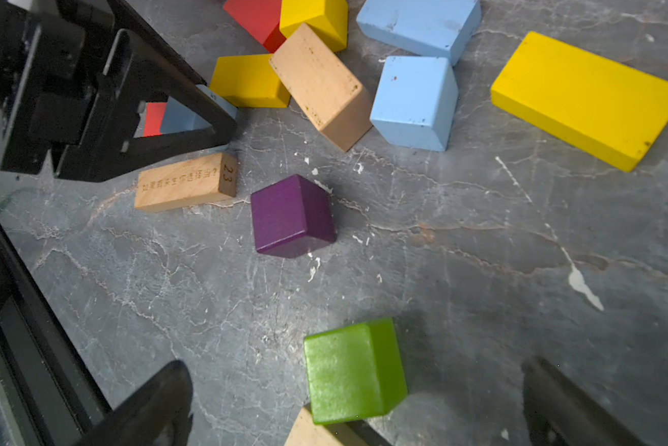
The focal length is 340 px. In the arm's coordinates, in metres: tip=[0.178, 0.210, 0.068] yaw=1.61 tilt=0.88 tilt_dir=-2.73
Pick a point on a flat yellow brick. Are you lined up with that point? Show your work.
Flat yellow brick: at (585, 98)
Going straight down, the gripper lands at: (414, 352)
Error right in the picture ≈ 0.078 m
Error up in the picture ≈ 0.089 m
Picture right, in the arm's axes = (cos(yaw), sin(yaw)) = (cos(1.61), sin(1.61)) = (-0.039, 0.999)
Picture up, in the arm's axes = (-sin(yaw), cos(yaw)) = (-0.999, -0.039)
Move = error right × picture right + error up × picture up = 0.078 × (-0.039, 0.999) + 0.089 × (-0.999, -0.039) = (-0.092, 0.074) m
New position = tip + move = (0.178, 0.210) + (-0.092, 0.074) = (0.086, 0.284) m
Distance to move = √((-0.092)² + 0.074²) = 0.118 m
Lined up (within 0.02 m)? 0.118 ≥ 0.02, so no
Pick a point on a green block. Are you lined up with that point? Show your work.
Green block: at (352, 371)
Going straight down, the gripper lands at: (414, 352)
Error right in the picture ≈ -0.015 m
Error up in the picture ≈ -0.004 m
Picture right, in the arm's axes = (cos(yaw), sin(yaw)) = (cos(1.61), sin(1.61)) = (-0.039, 0.999)
Picture up, in the arm's axes = (-sin(yaw), cos(yaw)) = (-0.999, -0.039)
Move = error right × picture right + error up × picture up = -0.015 × (-0.039, 0.999) + (-0.004) × (-0.999, -0.039) = (0.005, -0.015) m
New position = tip + move = (0.178, 0.210) + (0.005, -0.015) = (0.183, 0.195) m
Distance to move = √(0.005² + (-0.015)²) = 0.016 m
Lined up (within 0.02 m)? 0.016 < 0.02, so yes
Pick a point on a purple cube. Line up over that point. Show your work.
Purple cube: at (293, 217)
Going straight down, the gripper lands at: (414, 352)
Error right in the picture ≈ -0.045 m
Error up in the picture ≈ 0.052 m
Picture right, in the arm's axes = (cos(yaw), sin(yaw)) = (cos(1.61), sin(1.61)) = (-0.039, 0.999)
Picture up, in the arm's axes = (-sin(yaw), cos(yaw)) = (-0.999, -0.039)
Move = error right × picture right + error up × picture up = -0.045 × (-0.039, 0.999) + 0.052 × (-0.999, -0.039) = (-0.050, -0.047) m
New position = tip + move = (0.178, 0.210) + (-0.050, -0.047) = (0.128, 0.163) m
Distance to move = √((-0.050)² + (-0.047)²) = 0.069 m
Lined up already (within 0.02 m)? 0.069 ≥ 0.02, so no
